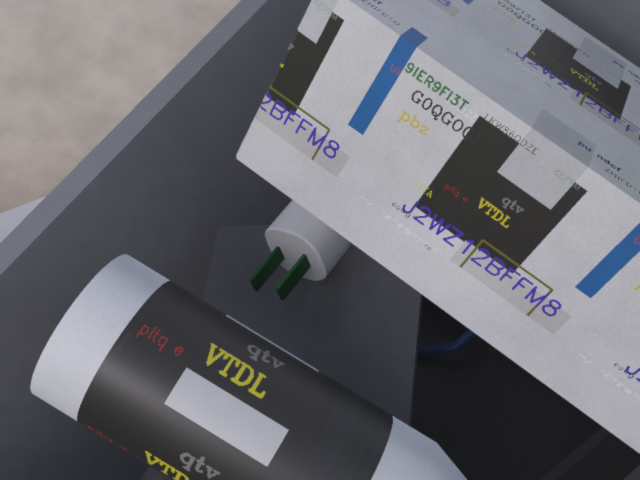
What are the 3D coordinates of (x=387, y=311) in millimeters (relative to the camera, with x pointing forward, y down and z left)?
(277, 26, -24)

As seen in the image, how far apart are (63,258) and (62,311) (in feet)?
0.078

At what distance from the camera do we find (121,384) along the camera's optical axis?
19.9cm

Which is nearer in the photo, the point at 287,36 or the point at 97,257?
the point at 97,257

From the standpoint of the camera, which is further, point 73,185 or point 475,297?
point 73,185

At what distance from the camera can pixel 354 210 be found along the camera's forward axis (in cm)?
23.1

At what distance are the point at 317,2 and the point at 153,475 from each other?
27.2 cm

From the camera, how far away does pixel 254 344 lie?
0.701 feet

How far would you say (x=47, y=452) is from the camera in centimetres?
32.1

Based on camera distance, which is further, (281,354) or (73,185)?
(73,185)

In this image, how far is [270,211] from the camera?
38.4cm

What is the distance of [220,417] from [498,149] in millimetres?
101

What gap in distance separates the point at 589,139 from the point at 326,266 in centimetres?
11.0

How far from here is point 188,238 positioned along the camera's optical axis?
1.112ft

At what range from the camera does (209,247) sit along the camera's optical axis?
355 mm

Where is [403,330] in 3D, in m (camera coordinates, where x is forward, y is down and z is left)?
(0.271, 0.032, -0.030)

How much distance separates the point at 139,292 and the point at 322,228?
89 millimetres

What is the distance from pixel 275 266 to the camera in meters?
0.289

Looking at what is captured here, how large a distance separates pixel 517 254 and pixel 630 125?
0.180 ft

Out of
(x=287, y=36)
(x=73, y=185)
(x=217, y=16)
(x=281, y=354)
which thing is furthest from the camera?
(x=217, y=16)

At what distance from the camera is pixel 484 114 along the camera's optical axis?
200mm

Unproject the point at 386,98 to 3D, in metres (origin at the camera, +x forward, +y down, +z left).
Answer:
(0.210, -0.039, -0.018)

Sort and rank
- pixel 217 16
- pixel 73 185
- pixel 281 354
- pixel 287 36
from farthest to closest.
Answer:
pixel 217 16 → pixel 287 36 → pixel 73 185 → pixel 281 354
